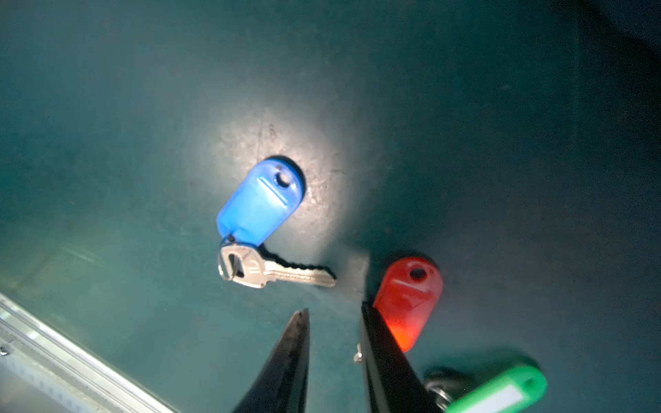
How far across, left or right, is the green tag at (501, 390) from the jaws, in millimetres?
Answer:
right by 66
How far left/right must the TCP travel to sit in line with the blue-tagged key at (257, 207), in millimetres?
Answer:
left by 34
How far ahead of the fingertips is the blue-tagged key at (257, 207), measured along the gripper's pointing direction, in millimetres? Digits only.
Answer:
20
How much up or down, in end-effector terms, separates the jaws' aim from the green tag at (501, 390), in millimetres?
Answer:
down by 21
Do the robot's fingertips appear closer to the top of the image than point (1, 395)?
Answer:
yes
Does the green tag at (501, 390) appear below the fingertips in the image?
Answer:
yes
